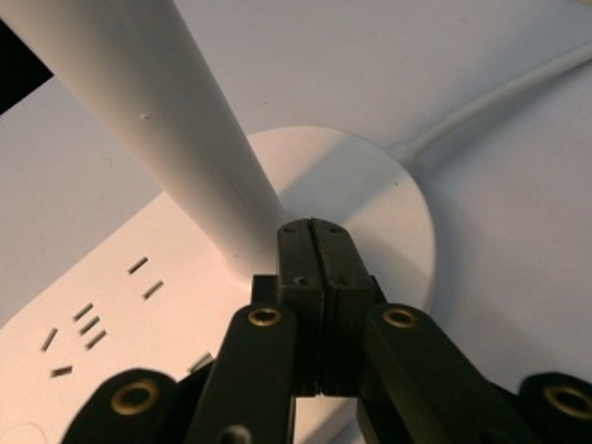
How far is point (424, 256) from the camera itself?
11.5cm

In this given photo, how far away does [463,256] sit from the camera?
0.143m

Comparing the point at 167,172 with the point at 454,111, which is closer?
the point at 167,172

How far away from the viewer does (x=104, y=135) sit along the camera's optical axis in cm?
23.2

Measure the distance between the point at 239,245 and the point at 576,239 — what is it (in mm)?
114

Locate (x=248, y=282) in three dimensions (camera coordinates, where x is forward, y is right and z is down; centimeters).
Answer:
(12.2, -1.5, 1.8)

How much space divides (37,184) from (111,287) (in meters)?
0.134

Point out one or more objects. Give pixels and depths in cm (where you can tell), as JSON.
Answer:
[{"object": "white cable", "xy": [524, 87]}, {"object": "stem", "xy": [182, 147], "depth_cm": 7.4}]

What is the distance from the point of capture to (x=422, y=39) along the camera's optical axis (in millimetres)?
203

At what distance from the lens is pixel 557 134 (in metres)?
0.158

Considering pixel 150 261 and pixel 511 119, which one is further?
pixel 511 119

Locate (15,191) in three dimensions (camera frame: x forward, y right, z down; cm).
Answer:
(22.8, -16.8, -1.8)

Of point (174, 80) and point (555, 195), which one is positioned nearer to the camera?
point (174, 80)

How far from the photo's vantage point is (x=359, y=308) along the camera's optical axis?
7.4 cm

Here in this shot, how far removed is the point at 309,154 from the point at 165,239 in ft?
0.196

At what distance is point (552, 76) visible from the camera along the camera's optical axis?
0.558 feet

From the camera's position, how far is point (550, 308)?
0.421 feet
